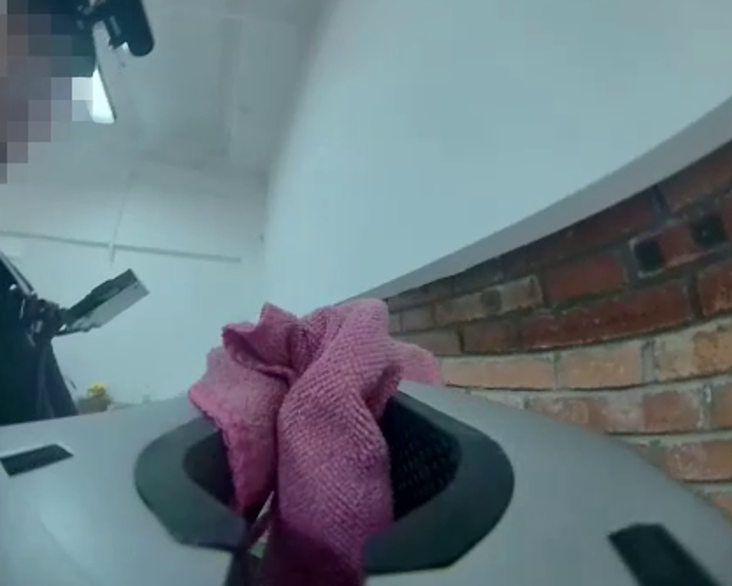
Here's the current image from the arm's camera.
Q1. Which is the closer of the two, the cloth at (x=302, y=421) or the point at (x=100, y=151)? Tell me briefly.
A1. The cloth at (x=302, y=421) is closer to the camera.

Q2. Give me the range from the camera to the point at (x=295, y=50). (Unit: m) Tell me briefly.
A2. It's about 1.27 m away.

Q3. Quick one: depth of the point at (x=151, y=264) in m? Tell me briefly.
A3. Roughly 1.99 m.

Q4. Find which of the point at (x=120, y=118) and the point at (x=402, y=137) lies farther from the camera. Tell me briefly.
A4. Farther: the point at (x=120, y=118)

